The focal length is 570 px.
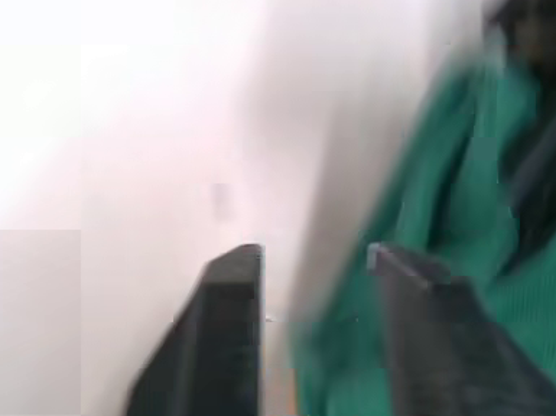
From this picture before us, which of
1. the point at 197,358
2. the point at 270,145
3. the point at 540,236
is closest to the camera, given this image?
the point at 197,358

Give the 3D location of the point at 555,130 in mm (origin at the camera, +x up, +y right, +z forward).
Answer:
(20, 72, 149)

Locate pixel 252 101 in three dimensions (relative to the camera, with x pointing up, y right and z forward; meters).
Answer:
(0.042, -0.010, 0.226)

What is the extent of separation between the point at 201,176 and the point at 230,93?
4.2 cm

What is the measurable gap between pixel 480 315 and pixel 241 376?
3.1 cm

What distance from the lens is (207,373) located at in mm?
64

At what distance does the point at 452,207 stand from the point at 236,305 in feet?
0.329

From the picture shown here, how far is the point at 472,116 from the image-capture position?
0.522 ft

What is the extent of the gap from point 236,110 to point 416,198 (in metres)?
0.090

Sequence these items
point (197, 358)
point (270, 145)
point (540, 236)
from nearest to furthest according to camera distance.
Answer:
1. point (197, 358)
2. point (540, 236)
3. point (270, 145)

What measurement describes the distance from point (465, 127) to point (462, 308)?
0.322 feet

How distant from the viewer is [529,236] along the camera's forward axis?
150mm

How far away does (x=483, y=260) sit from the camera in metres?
0.149

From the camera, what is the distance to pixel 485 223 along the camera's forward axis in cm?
15.0

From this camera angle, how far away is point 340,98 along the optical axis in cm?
23.7

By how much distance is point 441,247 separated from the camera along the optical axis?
15.7cm

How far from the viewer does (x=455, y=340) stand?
0.068 m

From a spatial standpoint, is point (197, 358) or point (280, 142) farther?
point (280, 142)

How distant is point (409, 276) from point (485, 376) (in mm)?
19

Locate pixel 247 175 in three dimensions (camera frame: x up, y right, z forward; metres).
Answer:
(0.012, -0.011, 0.207)

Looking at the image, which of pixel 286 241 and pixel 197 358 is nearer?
pixel 197 358

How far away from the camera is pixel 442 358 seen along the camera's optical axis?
0.219 ft

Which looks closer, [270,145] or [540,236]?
[540,236]
